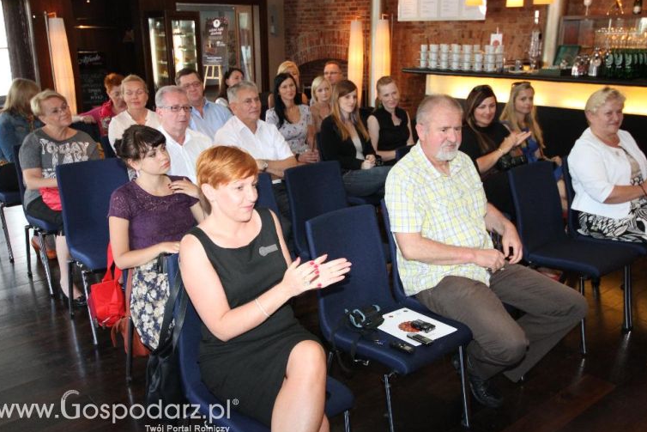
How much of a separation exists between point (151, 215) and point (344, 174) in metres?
1.95

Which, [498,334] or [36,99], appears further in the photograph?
[36,99]

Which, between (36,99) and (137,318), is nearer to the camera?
(137,318)

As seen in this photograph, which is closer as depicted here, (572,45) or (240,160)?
(240,160)

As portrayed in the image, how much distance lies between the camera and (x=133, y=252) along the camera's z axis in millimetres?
2728

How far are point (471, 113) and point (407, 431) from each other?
2.26m

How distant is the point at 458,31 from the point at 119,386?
733cm

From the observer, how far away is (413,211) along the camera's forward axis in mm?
2656

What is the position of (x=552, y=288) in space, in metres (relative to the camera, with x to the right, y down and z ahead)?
(1.09, 0.34, 2.85)

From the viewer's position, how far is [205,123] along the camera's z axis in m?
5.02

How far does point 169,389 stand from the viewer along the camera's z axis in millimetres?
2178

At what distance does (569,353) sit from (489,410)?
0.79 m

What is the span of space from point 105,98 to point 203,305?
8856 millimetres

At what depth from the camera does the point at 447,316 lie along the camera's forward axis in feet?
8.69

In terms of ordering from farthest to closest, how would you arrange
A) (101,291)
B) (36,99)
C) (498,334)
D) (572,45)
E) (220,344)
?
(572,45)
(36,99)
(101,291)
(498,334)
(220,344)

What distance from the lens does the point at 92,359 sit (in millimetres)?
3285

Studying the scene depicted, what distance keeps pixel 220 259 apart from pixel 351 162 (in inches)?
103

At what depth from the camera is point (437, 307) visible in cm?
269

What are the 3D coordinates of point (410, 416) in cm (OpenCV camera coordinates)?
(40, 92, 277)

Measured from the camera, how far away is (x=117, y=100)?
18.5ft

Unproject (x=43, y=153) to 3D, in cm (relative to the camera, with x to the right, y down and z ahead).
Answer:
(-189, -42, 404)

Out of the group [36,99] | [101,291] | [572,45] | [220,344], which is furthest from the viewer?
[572,45]

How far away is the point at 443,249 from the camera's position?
2.67m
